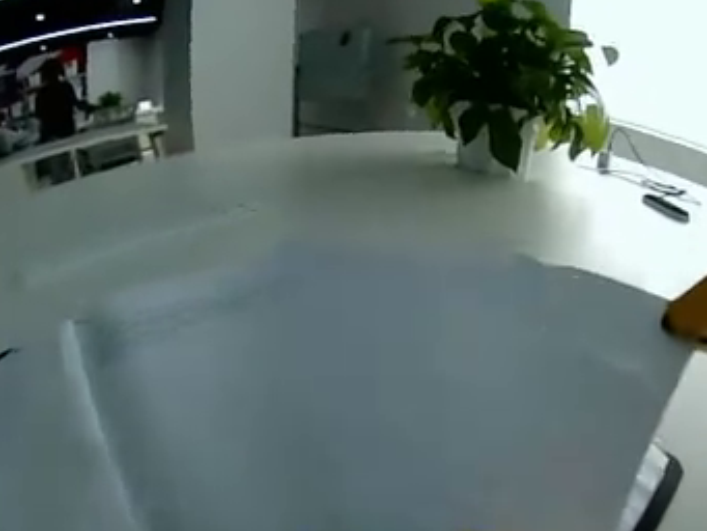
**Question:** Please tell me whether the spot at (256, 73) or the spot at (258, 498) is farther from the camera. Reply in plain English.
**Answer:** My answer is the spot at (256, 73).

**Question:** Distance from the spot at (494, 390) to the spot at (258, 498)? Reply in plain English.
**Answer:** I get 11.7 centimetres.

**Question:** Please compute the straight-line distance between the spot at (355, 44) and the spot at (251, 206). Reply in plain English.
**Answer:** About 293.8 centimetres apart.

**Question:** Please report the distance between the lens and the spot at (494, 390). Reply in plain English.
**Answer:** Roughly 19.0 centimetres from the viewpoint.

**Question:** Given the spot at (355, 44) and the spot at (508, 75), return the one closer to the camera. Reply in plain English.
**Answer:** The spot at (508, 75) is in front.

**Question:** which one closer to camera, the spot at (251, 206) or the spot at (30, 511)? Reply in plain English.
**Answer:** That's the spot at (30, 511).

